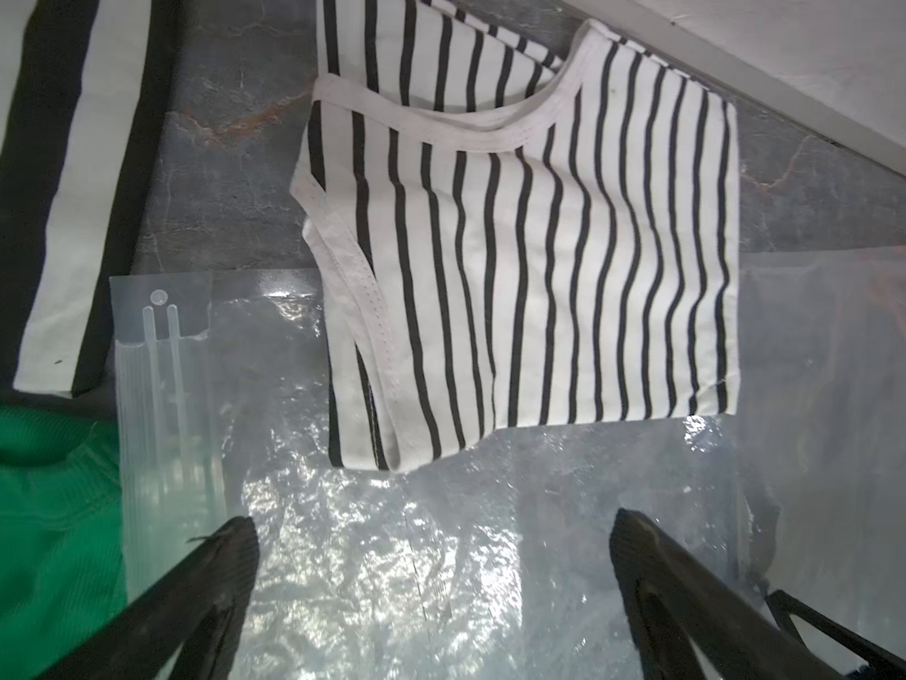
how far from the cloth @ column 517, row 199 are the gripper tips right now
Measure in metres. Round it. Answer: 0.17 m
Estimate the straight-line distance from the gripper tips to the green garment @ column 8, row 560. Measure in metres. Round it. Answer: 0.18 m
